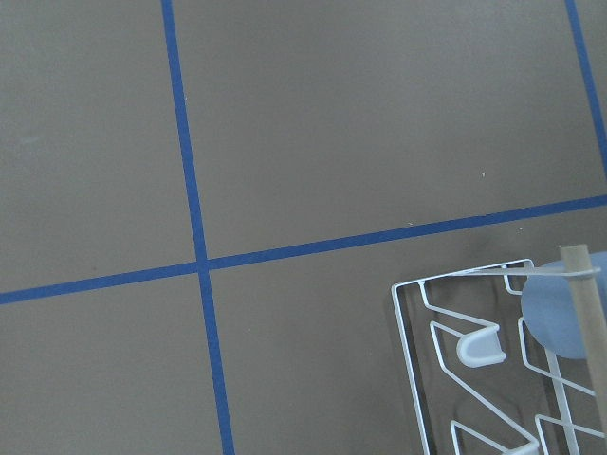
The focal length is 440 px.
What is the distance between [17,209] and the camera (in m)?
0.408

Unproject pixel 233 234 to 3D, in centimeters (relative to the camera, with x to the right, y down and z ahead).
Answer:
(-6.5, 0.5, 41.2)

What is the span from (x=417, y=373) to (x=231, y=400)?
17.0cm

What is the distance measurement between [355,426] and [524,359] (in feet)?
0.545

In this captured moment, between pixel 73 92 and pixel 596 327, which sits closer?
pixel 596 327

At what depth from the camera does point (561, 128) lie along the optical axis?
17.05 inches

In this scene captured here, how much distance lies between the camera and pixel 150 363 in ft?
1.305

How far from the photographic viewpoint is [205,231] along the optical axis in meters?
0.412

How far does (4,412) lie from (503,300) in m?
0.464

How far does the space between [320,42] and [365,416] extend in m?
0.358

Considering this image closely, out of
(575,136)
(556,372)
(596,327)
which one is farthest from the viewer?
(575,136)

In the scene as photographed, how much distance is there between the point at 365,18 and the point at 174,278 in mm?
315

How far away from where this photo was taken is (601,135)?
43.4cm

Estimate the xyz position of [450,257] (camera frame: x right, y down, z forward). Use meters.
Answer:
(0.139, 0.026, 0.416)

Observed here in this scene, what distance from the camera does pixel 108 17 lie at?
42.9 centimetres

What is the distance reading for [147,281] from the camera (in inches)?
15.98

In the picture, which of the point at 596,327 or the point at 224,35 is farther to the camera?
the point at 224,35

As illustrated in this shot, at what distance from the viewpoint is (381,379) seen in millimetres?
401

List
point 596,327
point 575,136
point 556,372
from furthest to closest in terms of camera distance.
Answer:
point 575,136, point 556,372, point 596,327

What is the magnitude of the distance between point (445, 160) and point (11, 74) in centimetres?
42.6

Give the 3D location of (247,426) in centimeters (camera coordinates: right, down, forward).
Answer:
(-5.1, 17.6, 39.4)

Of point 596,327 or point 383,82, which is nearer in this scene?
point 596,327

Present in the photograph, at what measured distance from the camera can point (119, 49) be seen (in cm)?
42.7
